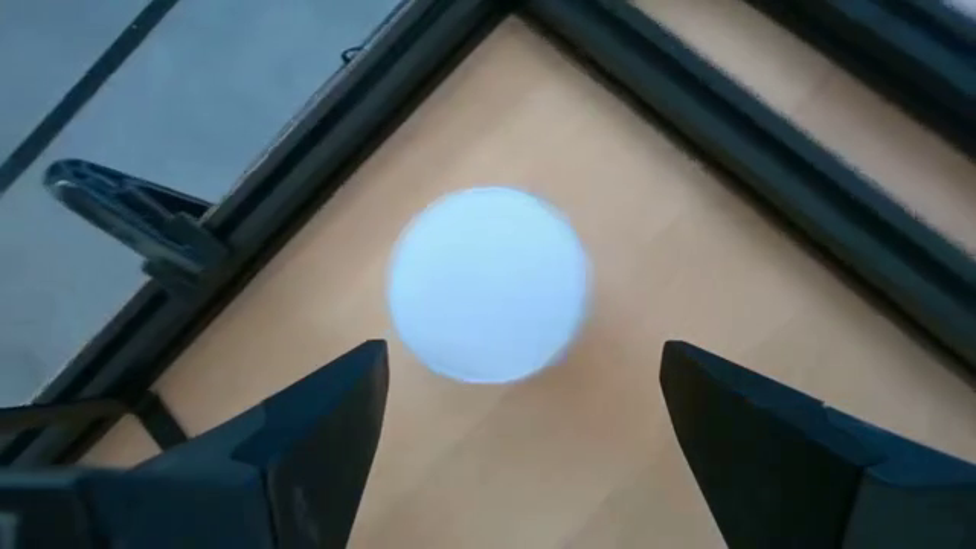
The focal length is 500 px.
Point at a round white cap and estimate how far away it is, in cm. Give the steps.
Position in the image: (488, 285)
Endpoints: (386, 285), (590, 285)
Apparent size = 590 - 386 = 204 px
Physical size ≈ 4.6 cm
Depth = focal length · physical size / apparent size = 500 · 4.6 / 204 = 11.3 cm
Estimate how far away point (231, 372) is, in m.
0.193
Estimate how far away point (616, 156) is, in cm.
17.3
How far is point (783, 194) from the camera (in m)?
0.145
